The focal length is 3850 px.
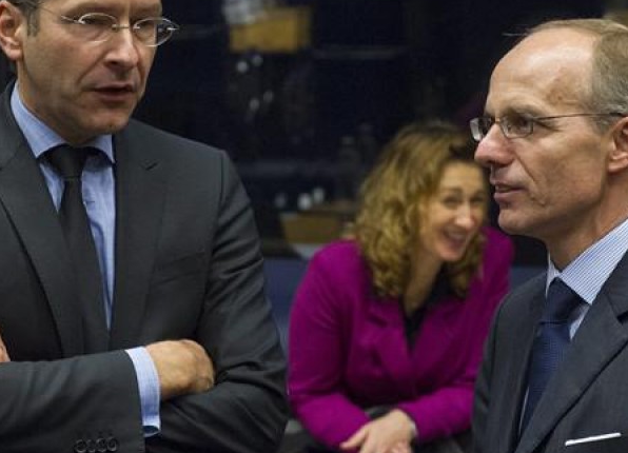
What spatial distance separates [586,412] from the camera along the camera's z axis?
4141mm

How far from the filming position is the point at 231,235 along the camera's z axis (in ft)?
16.6

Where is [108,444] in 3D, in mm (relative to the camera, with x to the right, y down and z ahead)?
(-247, 261, 4608)

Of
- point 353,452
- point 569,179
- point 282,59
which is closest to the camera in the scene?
point 569,179

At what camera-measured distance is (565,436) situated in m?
4.16

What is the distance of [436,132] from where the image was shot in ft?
30.1

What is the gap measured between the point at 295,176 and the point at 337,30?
425 mm

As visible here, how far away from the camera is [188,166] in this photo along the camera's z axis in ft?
16.6

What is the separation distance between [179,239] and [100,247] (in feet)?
0.39

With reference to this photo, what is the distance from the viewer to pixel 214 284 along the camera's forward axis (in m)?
5.00

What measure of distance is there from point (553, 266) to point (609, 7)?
5.46 meters

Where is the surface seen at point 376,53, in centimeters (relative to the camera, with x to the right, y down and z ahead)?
(17, -47, 1036)

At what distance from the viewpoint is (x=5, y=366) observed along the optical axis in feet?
15.2

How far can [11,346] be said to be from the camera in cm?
475

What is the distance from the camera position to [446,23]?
33.5 ft

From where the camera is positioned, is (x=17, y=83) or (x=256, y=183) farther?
(x=256, y=183)

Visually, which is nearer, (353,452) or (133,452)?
(133,452)

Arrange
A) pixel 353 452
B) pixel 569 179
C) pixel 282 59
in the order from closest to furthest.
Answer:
pixel 569 179 → pixel 353 452 → pixel 282 59

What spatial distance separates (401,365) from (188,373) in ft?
13.7

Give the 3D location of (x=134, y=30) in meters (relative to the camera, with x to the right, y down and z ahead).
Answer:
(-0.22, -0.24, 4.80)

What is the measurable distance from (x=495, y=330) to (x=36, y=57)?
67 centimetres

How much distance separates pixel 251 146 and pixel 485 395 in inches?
228

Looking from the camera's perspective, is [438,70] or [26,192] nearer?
[26,192]
